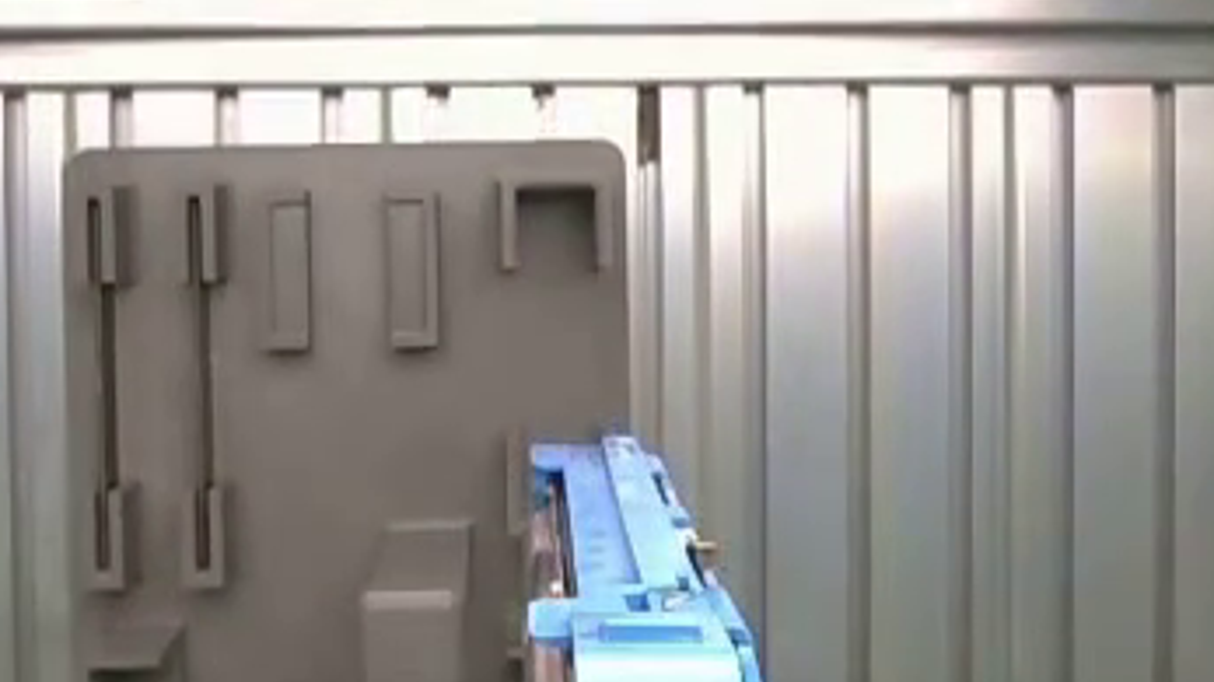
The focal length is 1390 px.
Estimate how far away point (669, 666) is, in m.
0.145
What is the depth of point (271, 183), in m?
0.512
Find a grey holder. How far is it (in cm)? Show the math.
Position in the image: (330, 341)
Edges: (73, 445), (591, 436)
Span in the image = √((591 − 73)² + (445 − 436)²) = 518 px
Real span ≈ 19.1 cm
Depth = focal length × real span / span in the image = 1390 × 19.1 / 518 = 51.3 cm
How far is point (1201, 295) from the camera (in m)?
0.533
